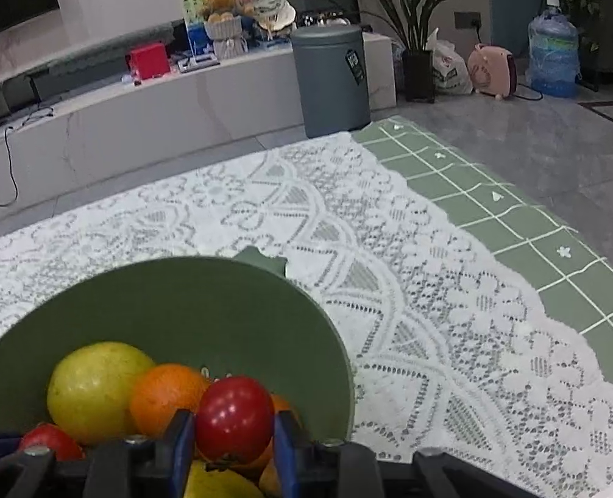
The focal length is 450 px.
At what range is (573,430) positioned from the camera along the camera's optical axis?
0.221 meters

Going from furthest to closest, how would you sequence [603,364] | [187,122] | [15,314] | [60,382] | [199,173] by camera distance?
[187,122] → [199,173] → [15,314] → [603,364] → [60,382]

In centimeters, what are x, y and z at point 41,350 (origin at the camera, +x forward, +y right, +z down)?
(22.6, -15.1, 5.6)

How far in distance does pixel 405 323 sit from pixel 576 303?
141 millimetres

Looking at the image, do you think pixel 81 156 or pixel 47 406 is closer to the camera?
pixel 47 406

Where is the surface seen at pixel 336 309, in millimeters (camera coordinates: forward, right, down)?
(323, 21, 43)

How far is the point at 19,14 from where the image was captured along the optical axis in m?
1.312

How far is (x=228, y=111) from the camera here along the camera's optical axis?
1.664 meters

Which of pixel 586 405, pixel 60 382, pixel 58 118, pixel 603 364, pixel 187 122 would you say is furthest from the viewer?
pixel 187 122

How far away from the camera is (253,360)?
25.6 centimetres

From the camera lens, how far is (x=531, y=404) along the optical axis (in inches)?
9.49

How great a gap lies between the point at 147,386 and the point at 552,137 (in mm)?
1844

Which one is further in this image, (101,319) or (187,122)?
(187,122)

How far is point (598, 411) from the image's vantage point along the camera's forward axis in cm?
22.9

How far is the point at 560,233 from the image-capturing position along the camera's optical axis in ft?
1.230

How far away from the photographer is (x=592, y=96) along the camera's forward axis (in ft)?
6.673

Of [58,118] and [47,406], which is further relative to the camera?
[58,118]

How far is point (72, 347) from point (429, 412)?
21.3 centimetres

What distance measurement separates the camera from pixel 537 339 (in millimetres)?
281

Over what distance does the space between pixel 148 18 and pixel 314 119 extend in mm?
791

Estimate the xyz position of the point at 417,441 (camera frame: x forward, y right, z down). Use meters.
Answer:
(0.231, 0.064, 0.103)

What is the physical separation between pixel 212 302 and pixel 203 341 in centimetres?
2.9

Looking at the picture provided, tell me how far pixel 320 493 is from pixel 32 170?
1.766 meters
